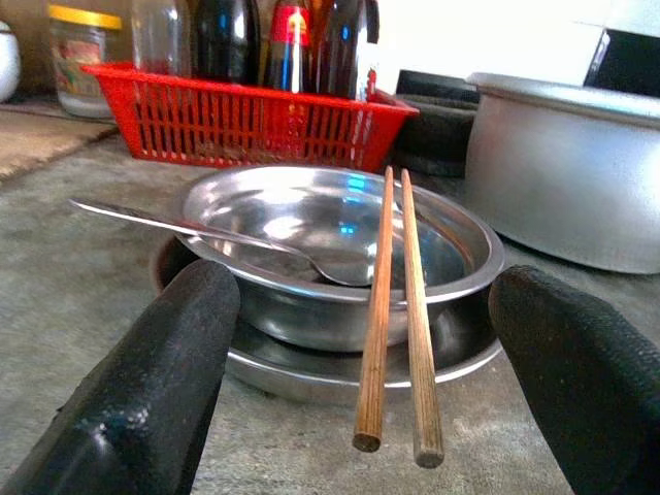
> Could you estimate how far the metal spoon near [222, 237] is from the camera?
177mm
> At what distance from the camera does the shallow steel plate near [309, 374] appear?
134mm
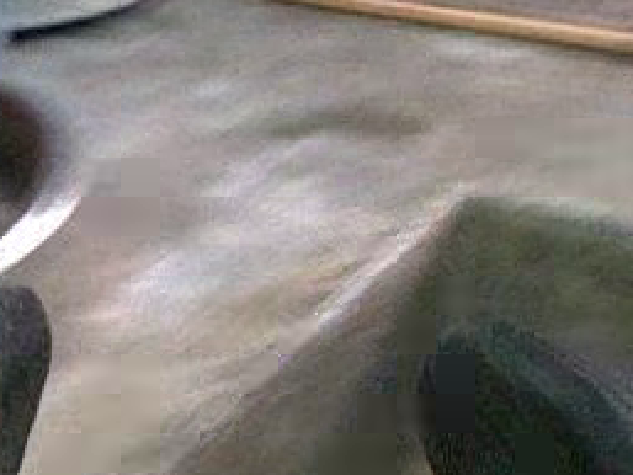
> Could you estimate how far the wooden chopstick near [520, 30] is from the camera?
383mm
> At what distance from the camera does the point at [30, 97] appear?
227mm
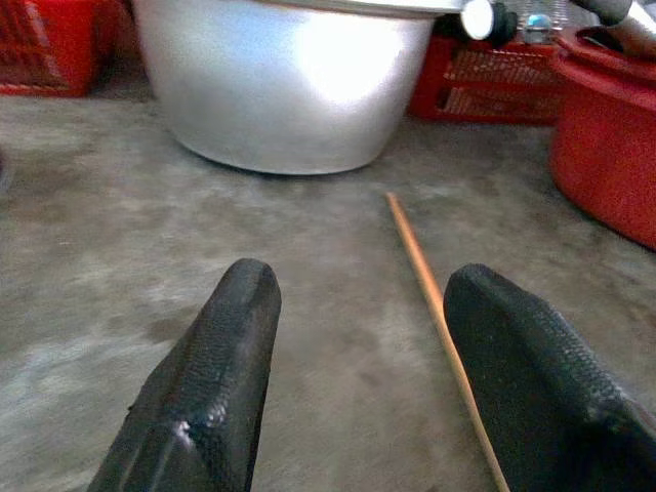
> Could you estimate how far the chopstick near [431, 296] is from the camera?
213mm
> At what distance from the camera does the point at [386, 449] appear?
148mm
